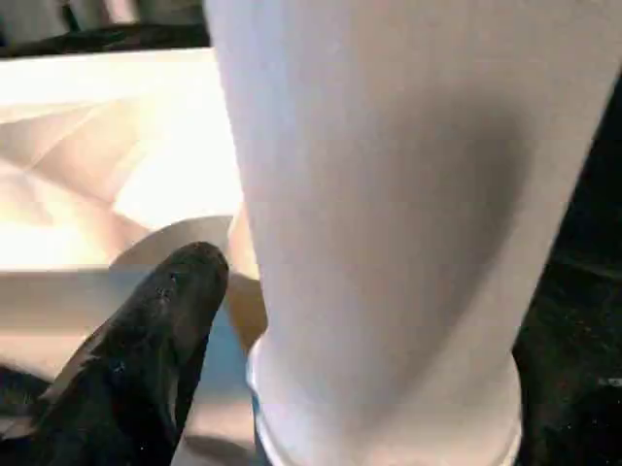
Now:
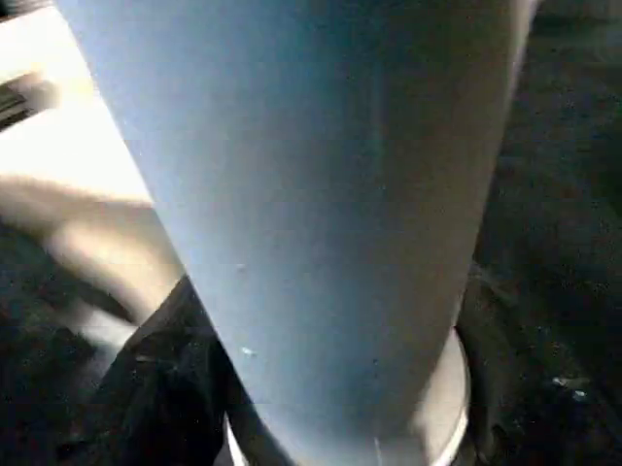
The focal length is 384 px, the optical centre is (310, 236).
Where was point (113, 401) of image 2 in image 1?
on the gripper
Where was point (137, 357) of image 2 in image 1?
on the gripper
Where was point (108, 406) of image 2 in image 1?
on the gripper
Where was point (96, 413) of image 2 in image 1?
on the gripper
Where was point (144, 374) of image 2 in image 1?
on the gripper
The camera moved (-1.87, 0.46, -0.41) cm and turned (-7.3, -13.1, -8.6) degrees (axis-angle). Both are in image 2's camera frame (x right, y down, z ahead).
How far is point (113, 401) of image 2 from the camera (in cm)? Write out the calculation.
Match in image 1: it moves with the camera, so can't triangulate
Depth ≈ 5.7 cm
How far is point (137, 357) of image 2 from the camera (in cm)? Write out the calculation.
Match in image 1: it moves with the camera, so can't triangulate
Depth ≈ 6.4 cm
